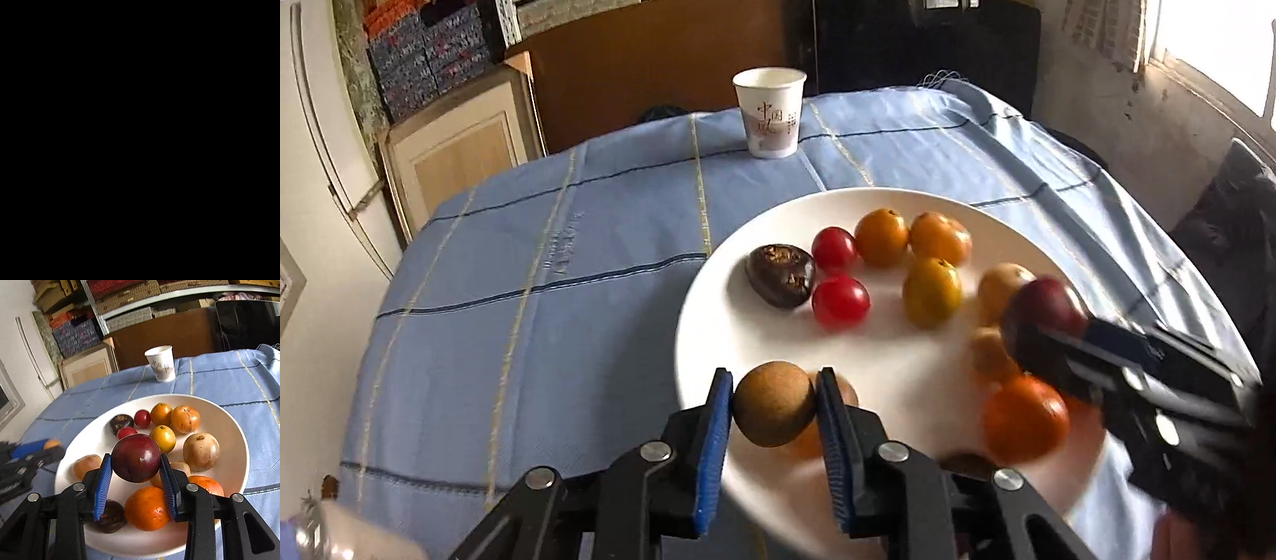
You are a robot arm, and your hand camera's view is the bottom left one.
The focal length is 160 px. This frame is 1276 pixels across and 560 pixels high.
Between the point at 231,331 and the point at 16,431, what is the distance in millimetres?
1838

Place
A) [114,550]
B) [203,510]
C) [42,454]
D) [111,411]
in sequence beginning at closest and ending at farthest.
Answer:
[203,510] → [114,550] → [42,454] → [111,411]

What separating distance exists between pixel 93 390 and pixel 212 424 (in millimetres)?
431

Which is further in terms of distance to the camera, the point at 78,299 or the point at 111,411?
the point at 78,299

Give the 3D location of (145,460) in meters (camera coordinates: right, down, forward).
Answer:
(0.004, 0.029, 0.109)

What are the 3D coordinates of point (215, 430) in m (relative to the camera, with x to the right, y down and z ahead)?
(0.105, 0.014, 0.200)

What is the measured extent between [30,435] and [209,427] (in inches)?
19.53

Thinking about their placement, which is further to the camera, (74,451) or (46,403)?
(46,403)

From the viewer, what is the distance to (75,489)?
73 mm

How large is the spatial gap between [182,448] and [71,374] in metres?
1.47

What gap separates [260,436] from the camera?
0.18 m

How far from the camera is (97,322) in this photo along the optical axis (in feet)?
3.88

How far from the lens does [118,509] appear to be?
142 mm

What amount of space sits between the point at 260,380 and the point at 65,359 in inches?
64.25

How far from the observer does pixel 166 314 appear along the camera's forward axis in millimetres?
991

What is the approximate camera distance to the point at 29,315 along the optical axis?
100.5 cm

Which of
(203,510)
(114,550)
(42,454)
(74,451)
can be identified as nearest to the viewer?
(203,510)

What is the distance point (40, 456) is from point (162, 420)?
0.17 meters

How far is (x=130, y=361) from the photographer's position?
4.057ft

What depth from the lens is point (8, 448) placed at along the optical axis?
0.468ft

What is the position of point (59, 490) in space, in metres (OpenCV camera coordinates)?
(-0.108, 0.095, 0.173)

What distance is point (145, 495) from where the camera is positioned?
0.13 metres

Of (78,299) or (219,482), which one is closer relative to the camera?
(219,482)
